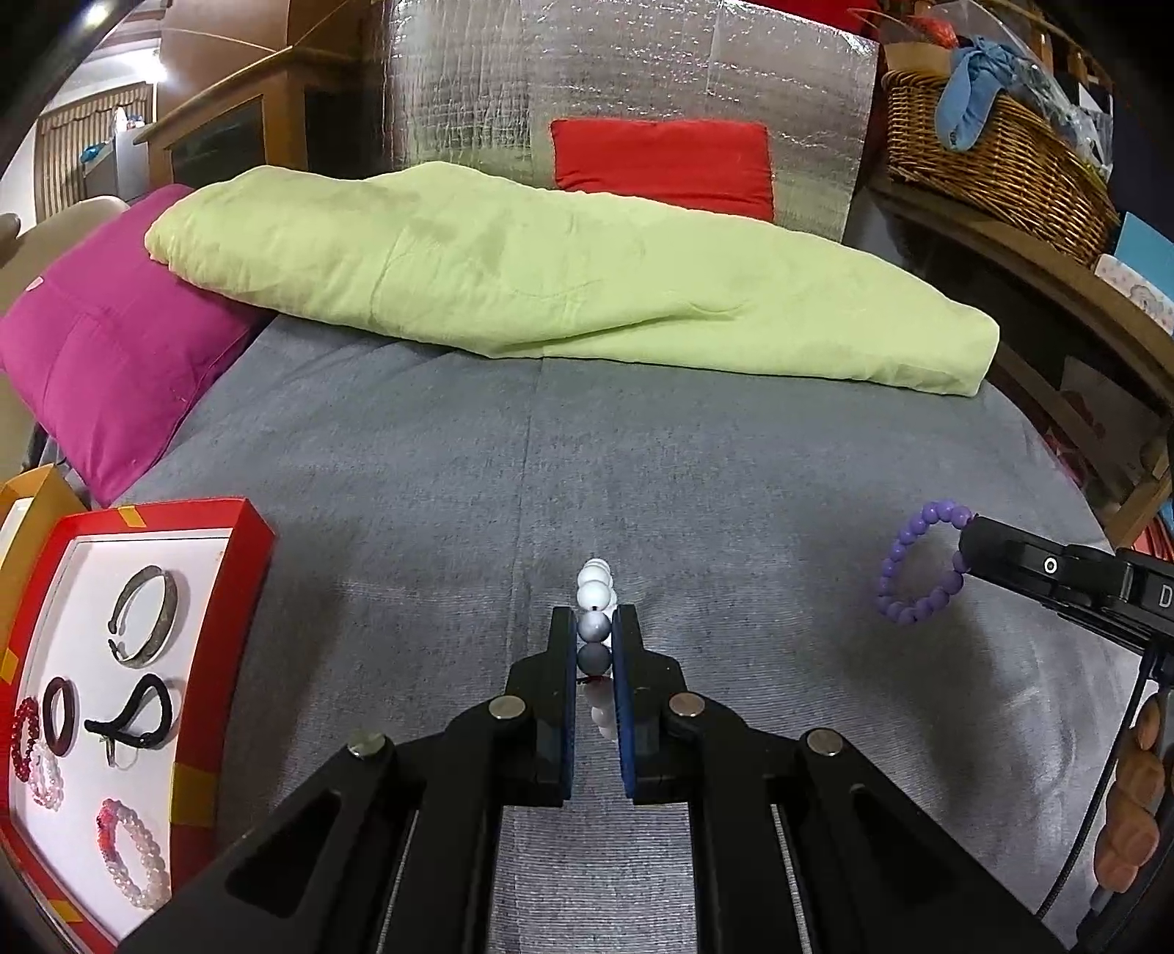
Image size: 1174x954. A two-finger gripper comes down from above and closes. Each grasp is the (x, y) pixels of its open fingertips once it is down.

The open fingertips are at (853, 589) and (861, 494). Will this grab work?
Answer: No

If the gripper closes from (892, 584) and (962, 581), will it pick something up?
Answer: Yes

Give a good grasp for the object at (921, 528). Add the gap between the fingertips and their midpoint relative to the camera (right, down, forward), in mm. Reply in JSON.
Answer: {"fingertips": [[888, 532], [942, 566]], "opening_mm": 32, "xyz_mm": [142, 20, 156]}

